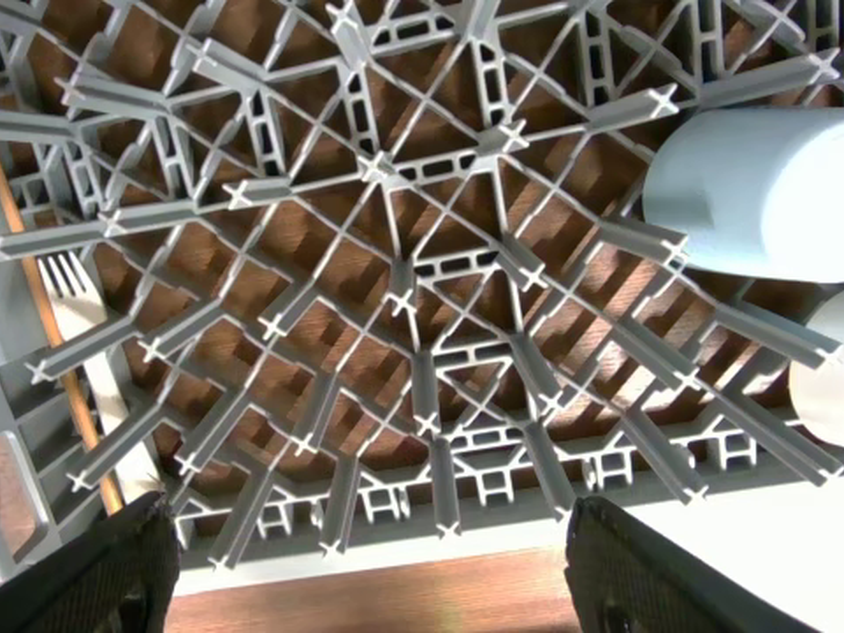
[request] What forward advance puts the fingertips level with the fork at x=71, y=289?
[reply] 8.4in
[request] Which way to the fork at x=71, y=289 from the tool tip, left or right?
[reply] Left
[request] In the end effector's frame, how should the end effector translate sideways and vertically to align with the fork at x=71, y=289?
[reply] Left by 6.5in / down by 1.7in
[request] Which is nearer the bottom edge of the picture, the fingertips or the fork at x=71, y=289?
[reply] The fingertips
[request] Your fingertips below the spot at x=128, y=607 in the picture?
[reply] No
